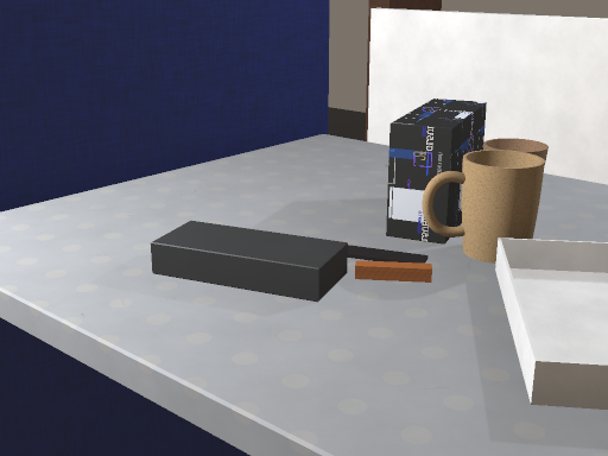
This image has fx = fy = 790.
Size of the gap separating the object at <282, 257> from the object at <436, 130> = 10.9 cm
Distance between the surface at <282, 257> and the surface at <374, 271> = 8.4 cm
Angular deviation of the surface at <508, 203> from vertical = 3°
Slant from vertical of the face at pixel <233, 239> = 90°
